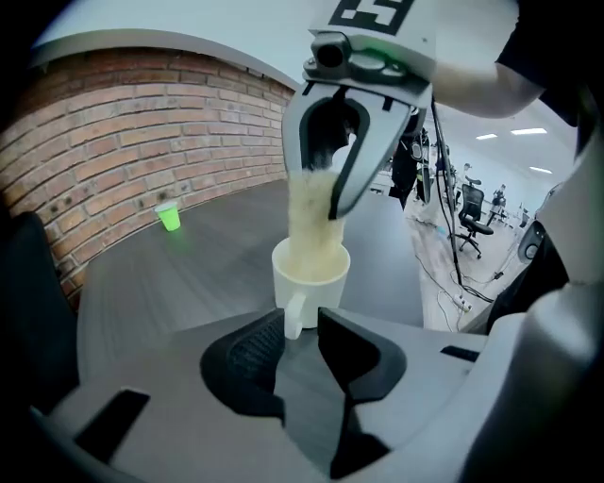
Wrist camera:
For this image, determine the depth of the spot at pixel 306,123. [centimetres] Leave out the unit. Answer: 10.4
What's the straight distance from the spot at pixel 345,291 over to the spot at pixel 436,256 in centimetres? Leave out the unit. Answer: 228.8
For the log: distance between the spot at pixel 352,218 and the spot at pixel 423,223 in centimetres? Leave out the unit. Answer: 313.8
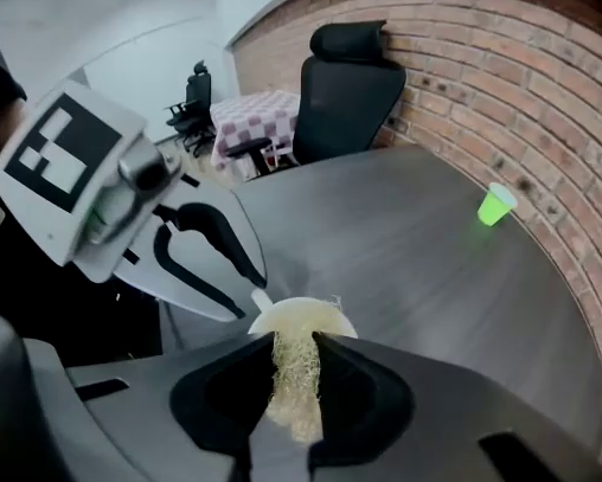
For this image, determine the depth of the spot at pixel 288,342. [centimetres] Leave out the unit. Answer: 9.3
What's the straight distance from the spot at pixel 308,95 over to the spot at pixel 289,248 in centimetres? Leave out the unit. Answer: 85.3
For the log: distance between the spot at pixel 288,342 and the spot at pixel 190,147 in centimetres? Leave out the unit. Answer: 326.6
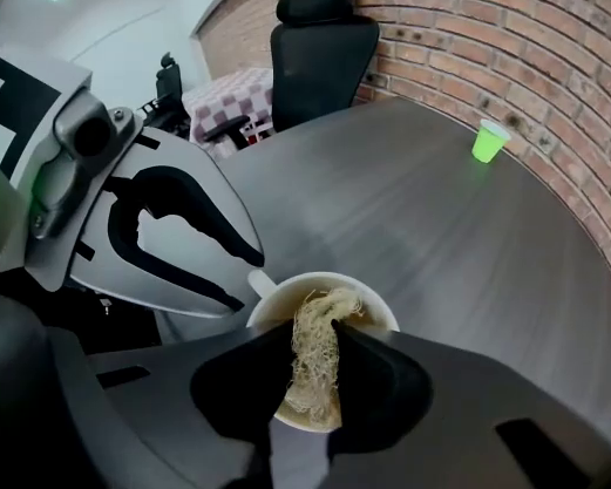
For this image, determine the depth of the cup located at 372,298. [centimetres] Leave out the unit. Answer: 10.8
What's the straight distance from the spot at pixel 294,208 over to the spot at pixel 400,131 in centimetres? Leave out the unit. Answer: 33.7
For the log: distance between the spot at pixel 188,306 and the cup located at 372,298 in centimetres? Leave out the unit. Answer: 11.0
